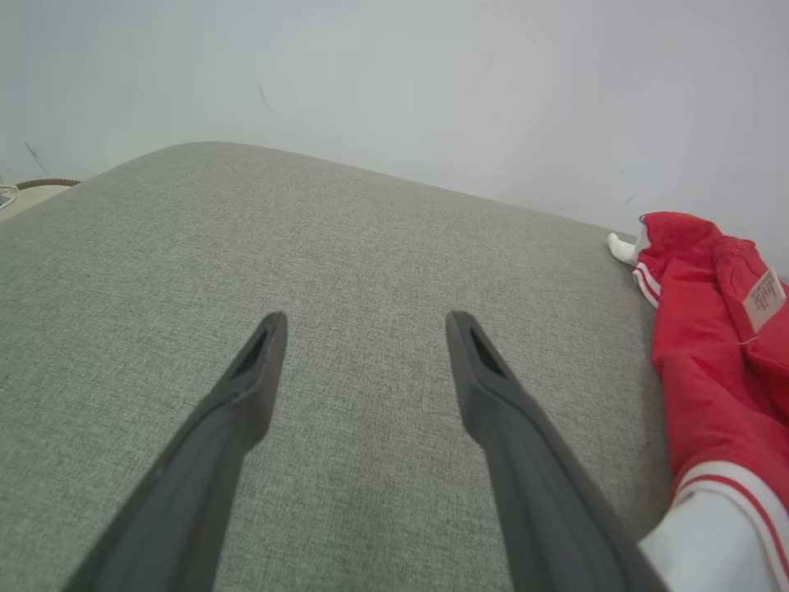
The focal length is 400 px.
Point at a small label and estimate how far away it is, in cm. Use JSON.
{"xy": [765, 301], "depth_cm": 22.3}
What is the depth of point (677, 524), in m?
0.132
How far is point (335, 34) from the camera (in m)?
0.522
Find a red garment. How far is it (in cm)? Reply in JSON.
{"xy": [776, 389], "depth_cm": 20.3}
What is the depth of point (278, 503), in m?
0.153
